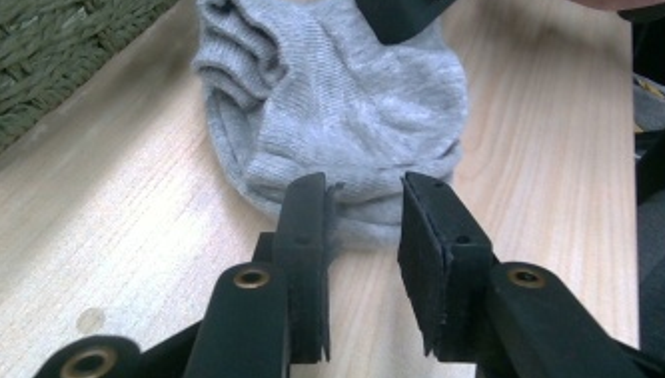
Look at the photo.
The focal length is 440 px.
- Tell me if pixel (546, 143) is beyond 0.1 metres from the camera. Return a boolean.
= True
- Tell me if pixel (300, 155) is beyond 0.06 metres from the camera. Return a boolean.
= True
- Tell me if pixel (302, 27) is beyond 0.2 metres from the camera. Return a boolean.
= False
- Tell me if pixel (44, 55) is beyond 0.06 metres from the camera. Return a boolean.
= True
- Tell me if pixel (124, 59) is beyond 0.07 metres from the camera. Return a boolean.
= True
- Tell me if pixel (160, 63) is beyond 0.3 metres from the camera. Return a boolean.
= False
